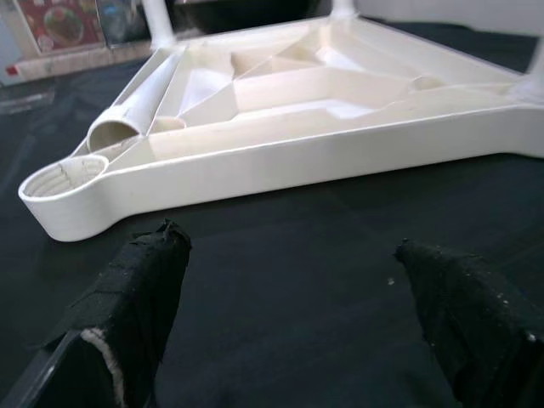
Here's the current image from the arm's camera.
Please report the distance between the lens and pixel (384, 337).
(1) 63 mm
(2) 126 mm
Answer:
2
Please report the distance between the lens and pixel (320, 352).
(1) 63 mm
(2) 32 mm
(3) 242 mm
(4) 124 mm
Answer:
4
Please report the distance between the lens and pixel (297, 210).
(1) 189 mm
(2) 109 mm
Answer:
1
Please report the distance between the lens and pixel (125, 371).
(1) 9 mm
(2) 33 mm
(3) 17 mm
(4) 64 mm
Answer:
4
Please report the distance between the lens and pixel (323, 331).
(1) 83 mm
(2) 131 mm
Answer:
2
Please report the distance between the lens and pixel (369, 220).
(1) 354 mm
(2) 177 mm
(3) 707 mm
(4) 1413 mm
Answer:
2
